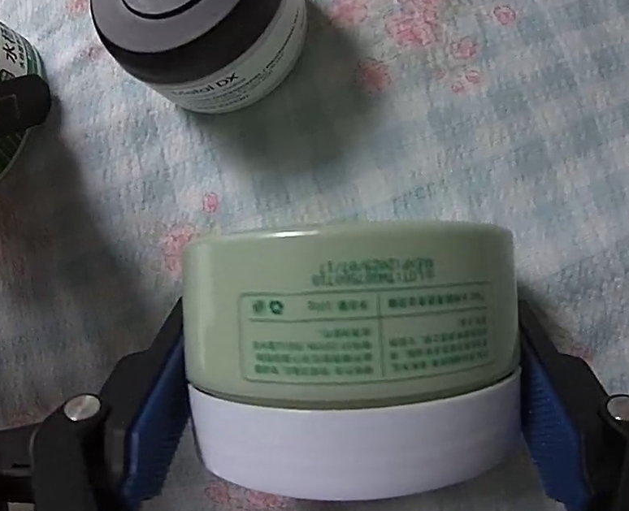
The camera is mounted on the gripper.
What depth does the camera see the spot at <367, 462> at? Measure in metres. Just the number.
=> 0.076
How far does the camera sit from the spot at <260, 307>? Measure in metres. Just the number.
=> 0.081
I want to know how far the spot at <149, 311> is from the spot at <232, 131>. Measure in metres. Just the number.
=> 0.063
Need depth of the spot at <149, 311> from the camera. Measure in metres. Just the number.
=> 0.152
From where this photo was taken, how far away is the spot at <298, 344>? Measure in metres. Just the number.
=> 0.078
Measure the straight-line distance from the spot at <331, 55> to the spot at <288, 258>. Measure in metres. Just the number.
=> 0.091
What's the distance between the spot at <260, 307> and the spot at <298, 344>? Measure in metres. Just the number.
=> 0.009
